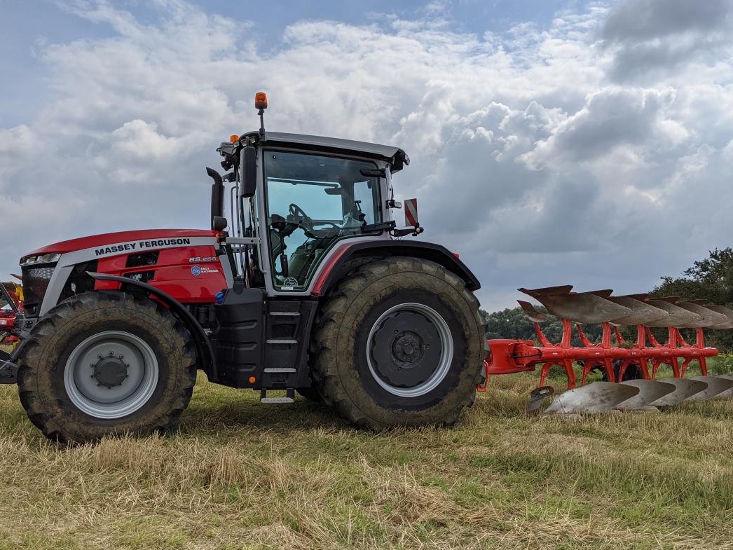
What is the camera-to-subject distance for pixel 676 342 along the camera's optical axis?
775cm

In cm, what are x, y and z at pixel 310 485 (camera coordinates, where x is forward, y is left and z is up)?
(365, 31, -116)

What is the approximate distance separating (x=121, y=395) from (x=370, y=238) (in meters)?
2.45

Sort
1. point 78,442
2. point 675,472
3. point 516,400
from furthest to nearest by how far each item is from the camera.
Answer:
point 516,400, point 78,442, point 675,472

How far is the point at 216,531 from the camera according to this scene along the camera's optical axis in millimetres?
3078

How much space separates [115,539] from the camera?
2.96m

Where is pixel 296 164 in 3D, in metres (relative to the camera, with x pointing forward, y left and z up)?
(5.76, 0.61, 0.95)

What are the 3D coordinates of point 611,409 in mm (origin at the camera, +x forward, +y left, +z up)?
(6539, -2413, -1326)

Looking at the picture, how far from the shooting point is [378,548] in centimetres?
286

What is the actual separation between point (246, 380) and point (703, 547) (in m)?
3.38

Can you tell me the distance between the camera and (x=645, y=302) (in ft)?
25.4

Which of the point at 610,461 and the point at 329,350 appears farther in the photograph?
the point at 329,350

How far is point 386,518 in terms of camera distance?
3.21 metres

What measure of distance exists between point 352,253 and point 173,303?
149cm

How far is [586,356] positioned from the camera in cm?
690

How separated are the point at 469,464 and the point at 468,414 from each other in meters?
1.93

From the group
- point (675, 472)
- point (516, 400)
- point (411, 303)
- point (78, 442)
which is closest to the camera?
point (675, 472)

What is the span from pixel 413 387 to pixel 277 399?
1175 mm

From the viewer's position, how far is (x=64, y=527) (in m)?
3.11

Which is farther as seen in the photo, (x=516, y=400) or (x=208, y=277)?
(x=516, y=400)

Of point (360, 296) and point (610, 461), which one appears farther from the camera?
point (360, 296)

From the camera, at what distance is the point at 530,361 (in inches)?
269

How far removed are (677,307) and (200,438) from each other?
5731mm
